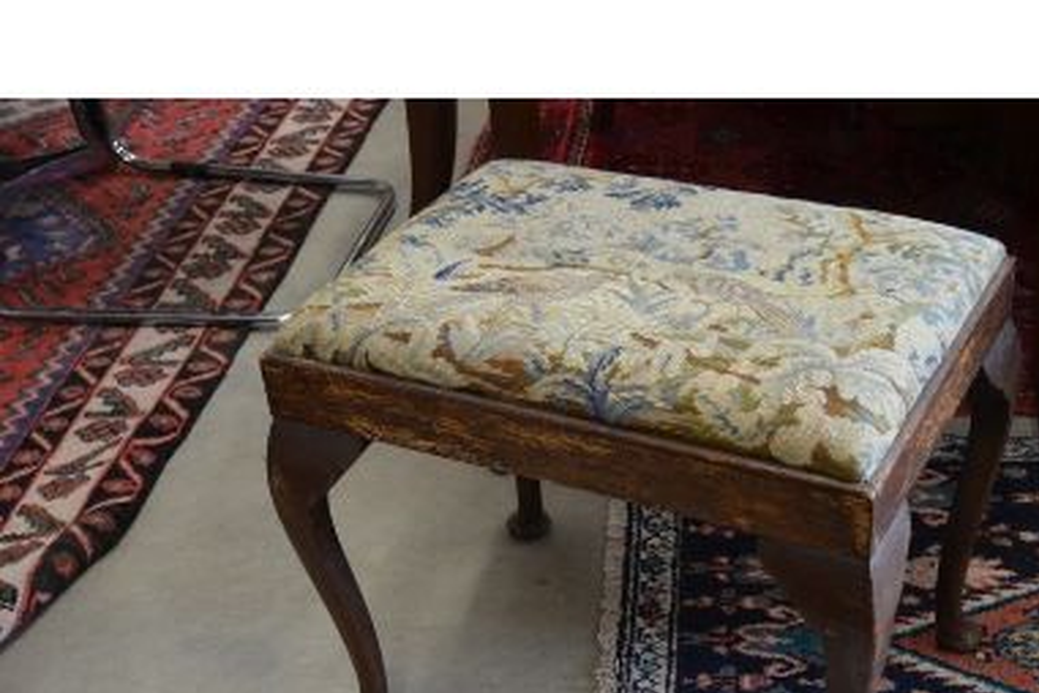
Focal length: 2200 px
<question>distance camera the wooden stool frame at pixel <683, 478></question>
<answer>That's 1.53 m.</answer>
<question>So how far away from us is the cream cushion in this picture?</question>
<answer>1.59 m from the camera.</answer>
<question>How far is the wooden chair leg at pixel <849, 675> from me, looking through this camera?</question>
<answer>Maybe 1.55 m.</answer>
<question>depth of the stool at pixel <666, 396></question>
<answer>Around 1.52 m.</answer>
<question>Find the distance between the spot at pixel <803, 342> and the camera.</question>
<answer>About 1.54 m.</answer>
